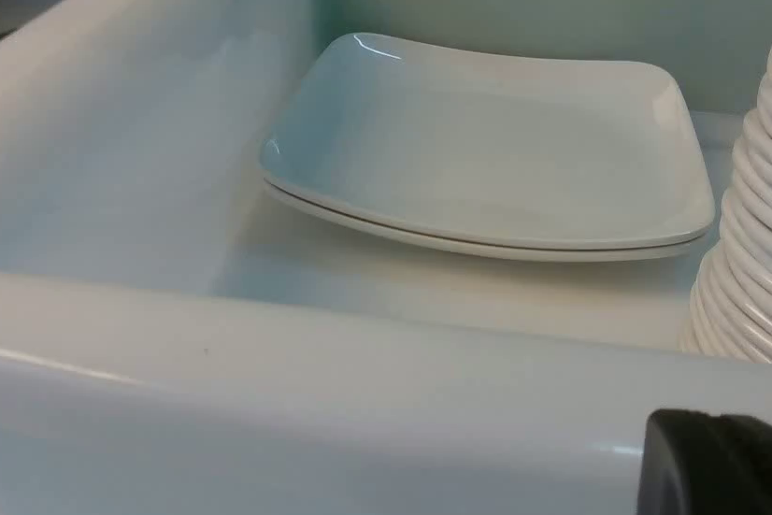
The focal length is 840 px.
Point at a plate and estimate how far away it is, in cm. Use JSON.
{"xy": [450, 144], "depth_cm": 48.3}
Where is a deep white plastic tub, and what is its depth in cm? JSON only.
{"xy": [247, 389], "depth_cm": 14.3}
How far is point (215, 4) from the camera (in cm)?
37.8
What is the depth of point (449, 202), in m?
0.429
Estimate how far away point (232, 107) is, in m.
0.405
